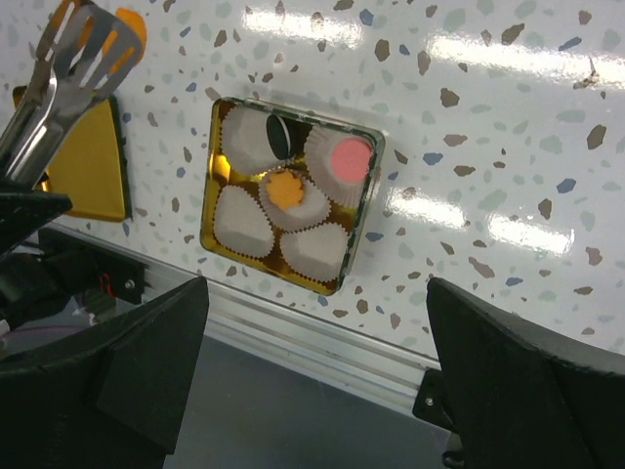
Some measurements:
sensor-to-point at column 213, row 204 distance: 439 millimeters.
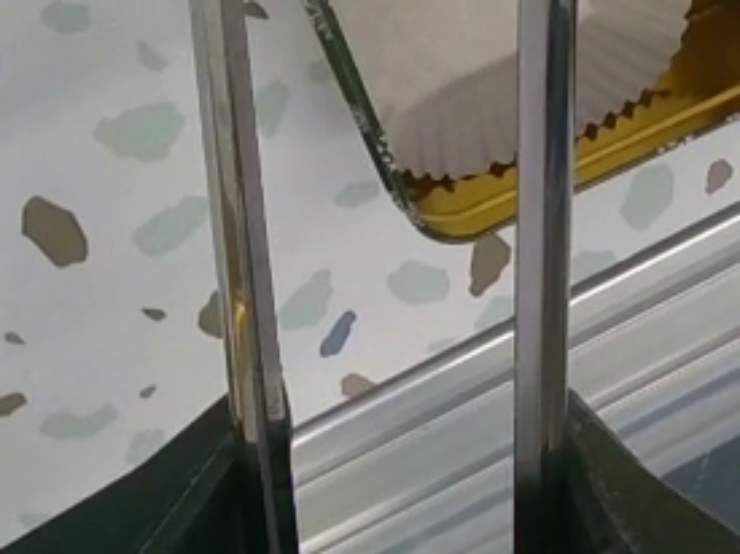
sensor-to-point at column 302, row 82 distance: 251 millimeters.
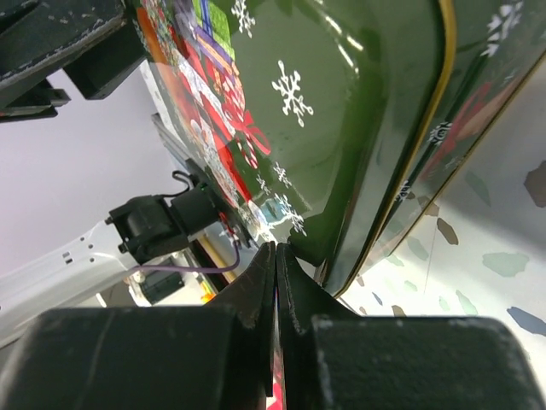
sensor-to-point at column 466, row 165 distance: 126 millimeters.
